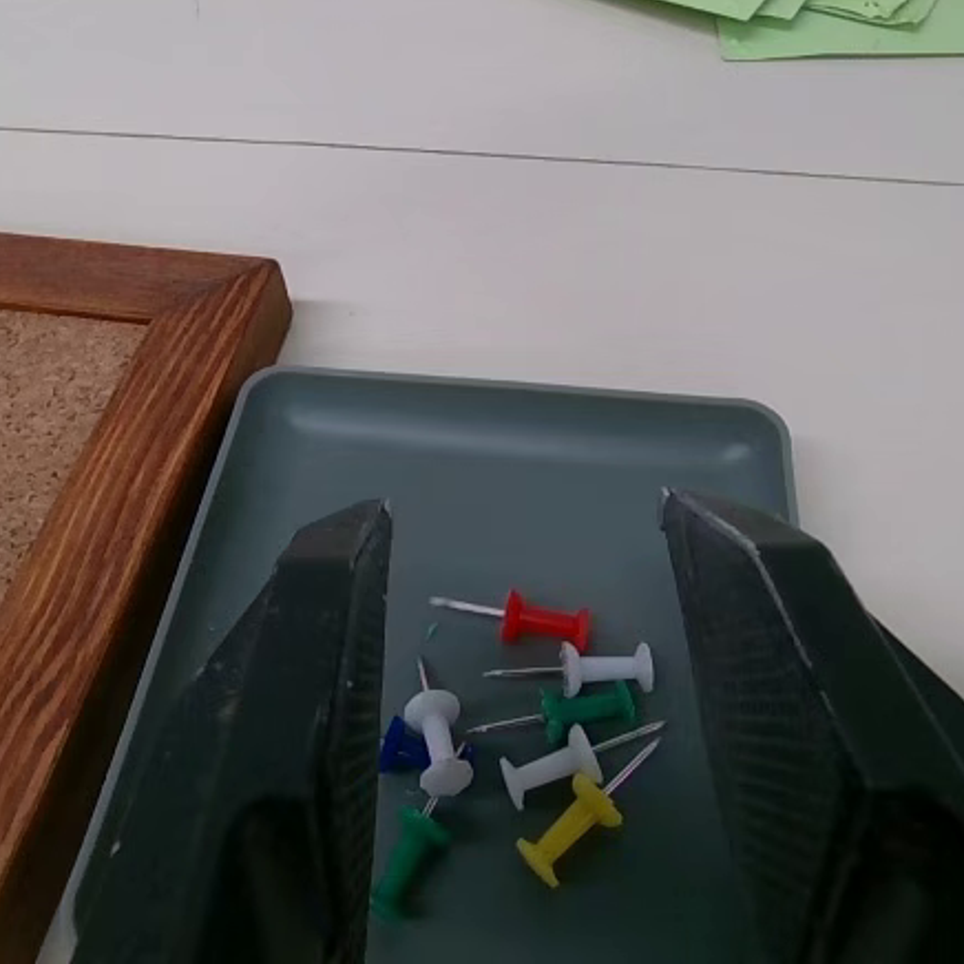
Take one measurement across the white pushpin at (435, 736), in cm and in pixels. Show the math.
Physical size: about 2.1 cm
Edges: (421, 659), (447, 793)
Size in pixels = sqrt((447 - 421)^2 + (793 - 659)^2) = 136 px
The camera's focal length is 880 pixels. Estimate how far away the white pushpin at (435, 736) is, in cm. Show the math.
Distance = focal length * physical size / size in pixels = 880 * 2.1 / 136 = 13.6 cm
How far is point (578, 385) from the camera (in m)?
0.157
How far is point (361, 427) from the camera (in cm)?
16.1
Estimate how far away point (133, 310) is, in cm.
16.2
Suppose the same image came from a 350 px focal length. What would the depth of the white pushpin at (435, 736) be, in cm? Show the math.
Distance = focal length * physical size / size in pixels = 350 * 2.1 / 136 = 5.4 cm
